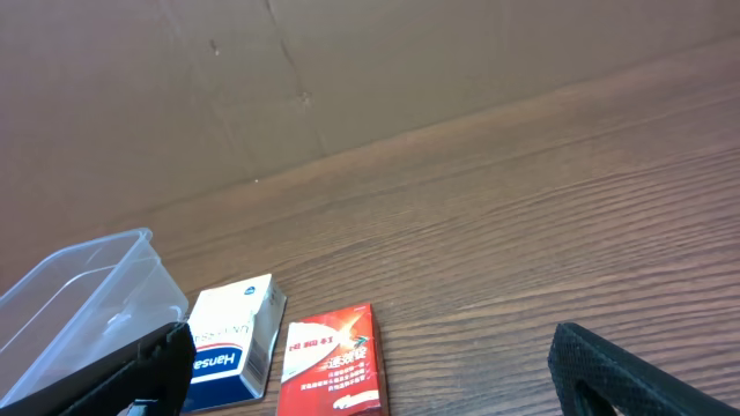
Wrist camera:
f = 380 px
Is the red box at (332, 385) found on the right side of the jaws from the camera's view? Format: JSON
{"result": false}

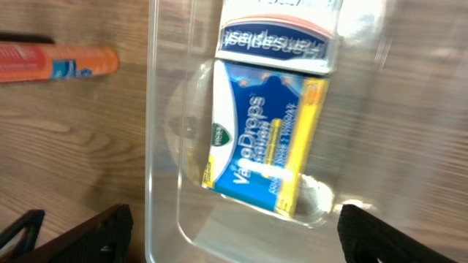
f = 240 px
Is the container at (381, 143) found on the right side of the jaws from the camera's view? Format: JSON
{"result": true}

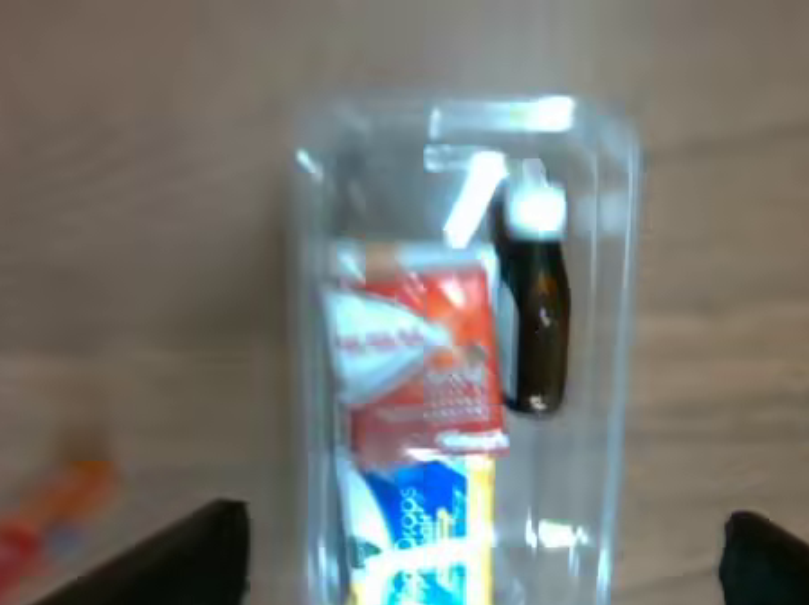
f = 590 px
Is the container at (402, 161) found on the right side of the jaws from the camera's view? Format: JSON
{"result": false}

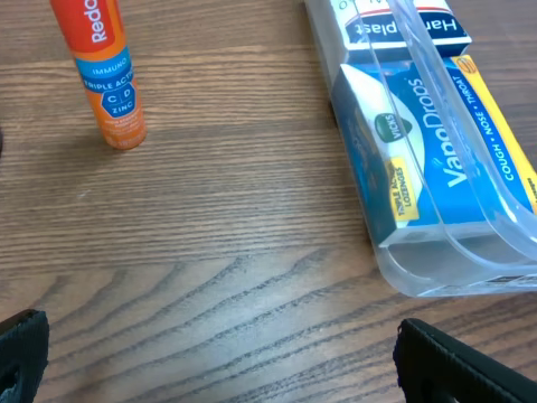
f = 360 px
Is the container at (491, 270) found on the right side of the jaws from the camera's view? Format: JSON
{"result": true}

